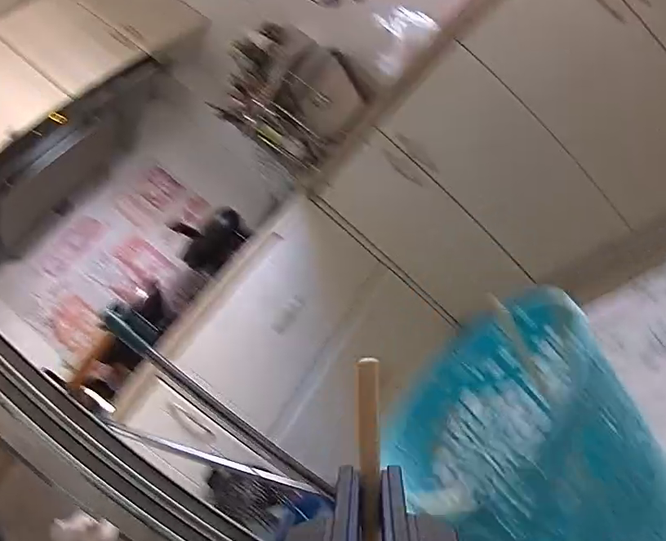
How far into the scene is the spot at [505, 175], counting from the camera? (in cm)
128 centimeters
How far from the camera would you say the spot at [512, 479] is? (in cm)
16 centimeters
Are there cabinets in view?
Yes, there are.
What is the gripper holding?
It is holding a thin, light-brown stick that looks wooden.
The spot at [317, 159] is how far from the camera? (in cm)
206 centimeters
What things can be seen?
There are pale cabinets, a countertop with clutter, red-and-white patterns on the wall, a teal bin, metal door framing and a stick in the gripper.
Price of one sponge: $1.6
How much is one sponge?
$1.6
